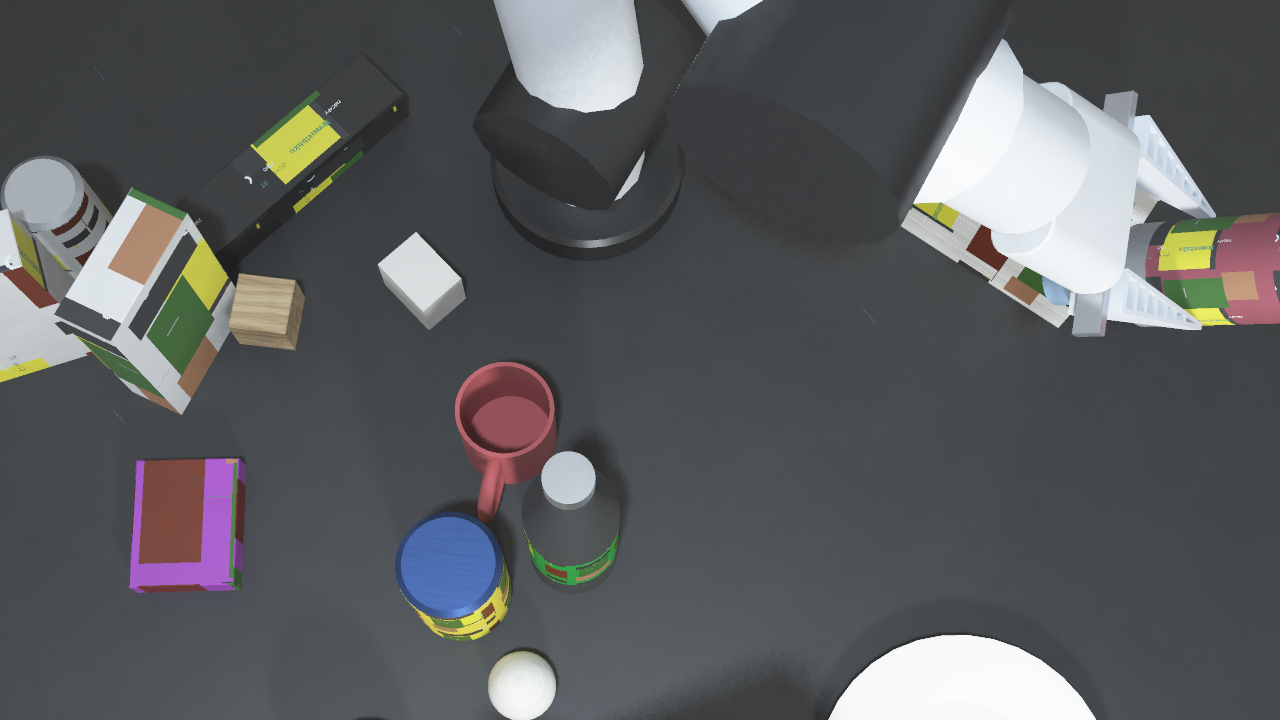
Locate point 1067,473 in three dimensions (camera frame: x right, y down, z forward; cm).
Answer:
(30.2, 8.0, 114.5)

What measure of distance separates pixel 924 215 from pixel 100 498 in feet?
2.01

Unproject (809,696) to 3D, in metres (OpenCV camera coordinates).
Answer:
(0.115, 0.228, 1.095)

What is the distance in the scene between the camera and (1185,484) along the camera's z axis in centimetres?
114.5

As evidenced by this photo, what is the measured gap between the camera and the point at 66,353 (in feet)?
3.72

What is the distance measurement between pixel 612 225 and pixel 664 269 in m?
0.06

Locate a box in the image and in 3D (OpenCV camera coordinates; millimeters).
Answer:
(295,160), at (-246, -142, 1155)

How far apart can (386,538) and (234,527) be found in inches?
4.03

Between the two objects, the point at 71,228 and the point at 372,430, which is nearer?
the point at 71,228

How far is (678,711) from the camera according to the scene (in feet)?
3.58

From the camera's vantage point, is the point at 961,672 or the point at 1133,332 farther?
the point at 1133,332

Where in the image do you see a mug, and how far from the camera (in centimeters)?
(505,424), 114.0 centimeters

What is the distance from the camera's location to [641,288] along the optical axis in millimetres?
1176

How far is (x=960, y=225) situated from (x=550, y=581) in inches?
14.86

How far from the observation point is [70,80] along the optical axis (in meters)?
1.21

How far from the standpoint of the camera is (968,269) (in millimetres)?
1186

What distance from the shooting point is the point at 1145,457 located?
1150 millimetres

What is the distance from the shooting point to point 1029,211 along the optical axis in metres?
0.73

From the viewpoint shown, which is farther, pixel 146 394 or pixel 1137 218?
pixel 146 394
